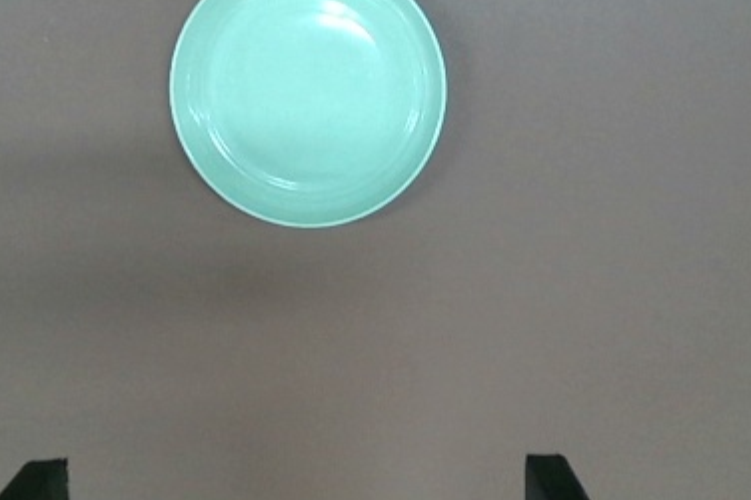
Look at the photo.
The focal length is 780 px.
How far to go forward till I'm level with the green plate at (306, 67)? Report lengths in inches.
About 16.6 in
